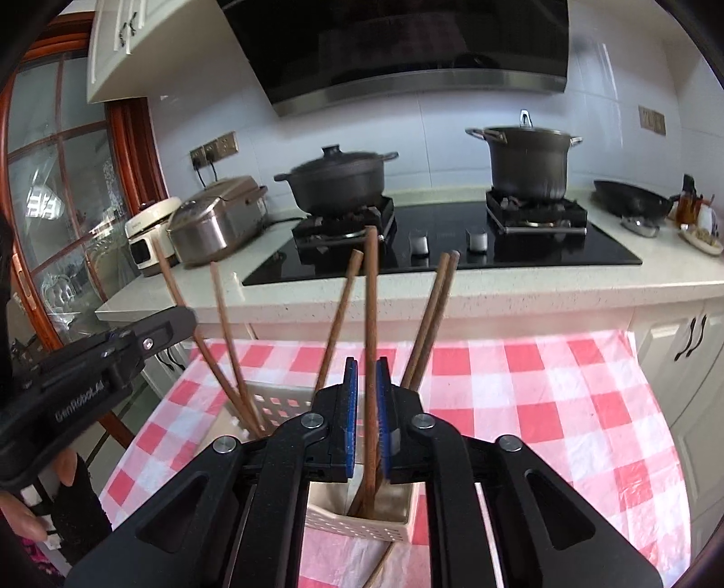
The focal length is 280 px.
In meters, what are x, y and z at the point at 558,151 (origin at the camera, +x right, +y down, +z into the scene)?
(0.401, -0.303, 0.411)

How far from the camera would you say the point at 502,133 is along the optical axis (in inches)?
17.51

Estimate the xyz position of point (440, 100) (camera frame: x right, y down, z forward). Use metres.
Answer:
(0.238, -0.623, 0.690)

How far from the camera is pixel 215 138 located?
874 millimetres

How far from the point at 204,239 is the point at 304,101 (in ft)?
1.666

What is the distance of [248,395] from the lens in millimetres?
208

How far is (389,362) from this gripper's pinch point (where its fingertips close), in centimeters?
29.5

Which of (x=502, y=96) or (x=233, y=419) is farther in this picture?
(x=502, y=96)

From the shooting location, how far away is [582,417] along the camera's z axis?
0.803 ft

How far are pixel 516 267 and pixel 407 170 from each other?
58.7cm

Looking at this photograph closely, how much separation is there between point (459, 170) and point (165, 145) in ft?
4.187

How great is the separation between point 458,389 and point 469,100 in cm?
83.6

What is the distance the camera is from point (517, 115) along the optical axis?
65.1 cm

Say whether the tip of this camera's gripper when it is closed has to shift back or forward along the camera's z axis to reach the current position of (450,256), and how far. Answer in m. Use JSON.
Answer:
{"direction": "forward", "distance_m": 0.030}

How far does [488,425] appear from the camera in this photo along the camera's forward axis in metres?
0.285

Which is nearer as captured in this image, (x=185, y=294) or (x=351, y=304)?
(x=351, y=304)

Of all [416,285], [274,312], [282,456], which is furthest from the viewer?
[274,312]

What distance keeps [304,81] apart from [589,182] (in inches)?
39.50

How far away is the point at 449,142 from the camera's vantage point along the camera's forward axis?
0.763 meters

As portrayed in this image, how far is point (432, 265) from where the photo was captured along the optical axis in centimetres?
44.6

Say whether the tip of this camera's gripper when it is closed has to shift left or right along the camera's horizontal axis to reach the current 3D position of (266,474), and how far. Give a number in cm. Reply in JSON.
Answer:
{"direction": "left", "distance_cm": 2.4}

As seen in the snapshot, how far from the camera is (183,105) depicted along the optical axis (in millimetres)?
797

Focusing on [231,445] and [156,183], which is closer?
[231,445]

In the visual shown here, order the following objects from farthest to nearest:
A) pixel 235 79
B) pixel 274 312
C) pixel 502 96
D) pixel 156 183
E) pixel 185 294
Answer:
pixel 156 183 → pixel 235 79 → pixel 502 96 → pixel 185 294 → pixel 274 312

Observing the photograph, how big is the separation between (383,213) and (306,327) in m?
0.313

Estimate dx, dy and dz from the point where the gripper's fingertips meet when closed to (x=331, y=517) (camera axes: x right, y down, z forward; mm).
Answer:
(-22, 104, 9)

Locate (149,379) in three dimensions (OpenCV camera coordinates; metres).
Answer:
(-0.861, 0.322, 0.845)
